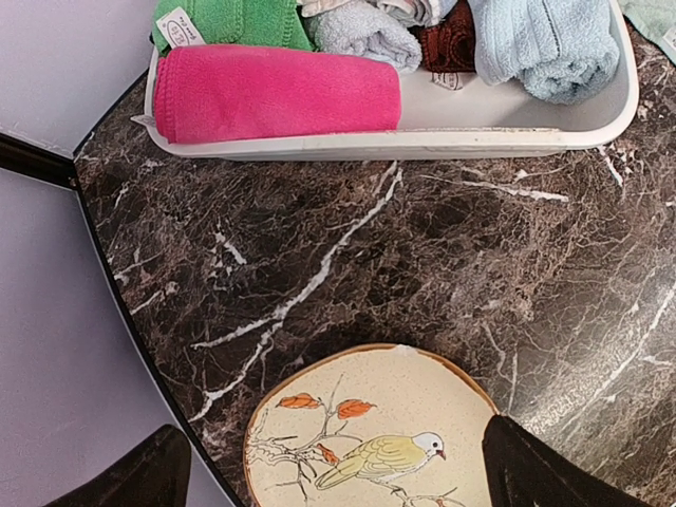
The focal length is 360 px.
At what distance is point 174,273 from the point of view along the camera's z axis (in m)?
0.308

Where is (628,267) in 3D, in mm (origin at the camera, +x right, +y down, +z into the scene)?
(230, 10, 211)

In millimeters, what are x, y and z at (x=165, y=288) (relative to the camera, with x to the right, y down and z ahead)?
(-150, 31, 309)

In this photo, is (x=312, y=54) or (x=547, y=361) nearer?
(x=312, y=54)

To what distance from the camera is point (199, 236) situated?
0.304m

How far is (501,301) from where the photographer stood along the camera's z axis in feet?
0.778

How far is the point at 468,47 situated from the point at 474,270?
16.4 centimetres

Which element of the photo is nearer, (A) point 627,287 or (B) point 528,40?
(B) point 528,40

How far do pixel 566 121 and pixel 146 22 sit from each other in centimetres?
43.1

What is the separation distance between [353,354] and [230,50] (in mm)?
209

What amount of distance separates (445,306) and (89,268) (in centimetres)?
38.1

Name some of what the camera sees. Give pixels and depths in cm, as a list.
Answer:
- bird plate (370,423): 24.1 cm
- hot-pink towel (276,93): 19.5 cm

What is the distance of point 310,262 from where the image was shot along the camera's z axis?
10.87 inches

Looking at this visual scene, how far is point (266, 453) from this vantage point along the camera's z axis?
25.0 cm

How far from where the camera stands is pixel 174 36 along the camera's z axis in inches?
7.94

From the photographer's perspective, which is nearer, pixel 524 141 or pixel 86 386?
pixel 524 141

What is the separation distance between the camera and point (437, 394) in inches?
8.90

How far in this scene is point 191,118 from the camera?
0.192 m
